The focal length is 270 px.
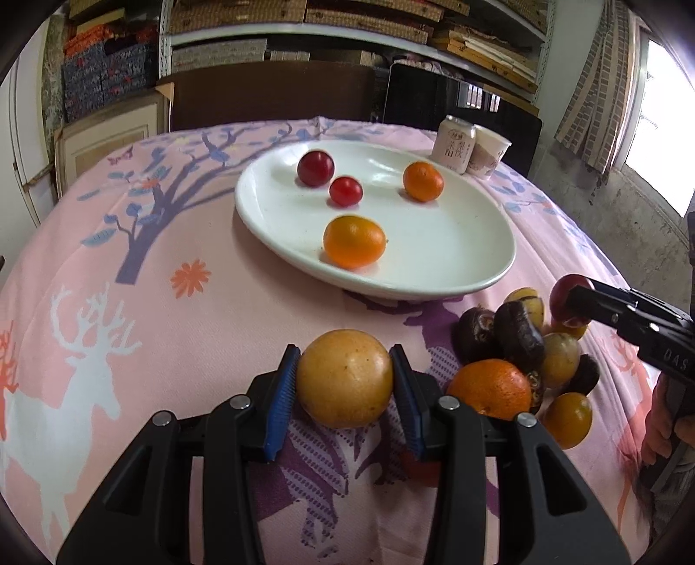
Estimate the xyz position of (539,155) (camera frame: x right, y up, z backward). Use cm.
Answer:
(118.4, 79.5, -115.0)

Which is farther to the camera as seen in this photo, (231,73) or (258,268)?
(231,73)

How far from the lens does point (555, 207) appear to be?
1.191 ft

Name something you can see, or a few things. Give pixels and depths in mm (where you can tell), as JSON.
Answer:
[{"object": "white plate", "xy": [434, 287]}, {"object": "pink tablecloth", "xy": [173, 330], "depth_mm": 139}, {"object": "yellow fruit", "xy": [344, 377], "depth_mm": 96}]

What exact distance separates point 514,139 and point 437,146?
115.9 centimetres

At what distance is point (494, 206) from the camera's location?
244mm

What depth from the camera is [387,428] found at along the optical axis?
4.79 inches

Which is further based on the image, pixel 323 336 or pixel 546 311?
pixel 546 311

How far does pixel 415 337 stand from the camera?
16.2 centimetres

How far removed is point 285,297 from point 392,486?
0.417 feet

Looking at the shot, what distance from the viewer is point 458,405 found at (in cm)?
7.4

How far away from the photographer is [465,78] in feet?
3.213

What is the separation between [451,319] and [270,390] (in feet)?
0.447

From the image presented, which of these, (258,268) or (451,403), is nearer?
(451,403)

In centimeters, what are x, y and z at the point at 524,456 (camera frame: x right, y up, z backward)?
(5.0, -4.7, -5.0)

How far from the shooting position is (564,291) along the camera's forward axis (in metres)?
0.137

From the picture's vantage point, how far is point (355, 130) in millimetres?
448

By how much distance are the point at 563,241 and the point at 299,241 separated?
1.176 feet
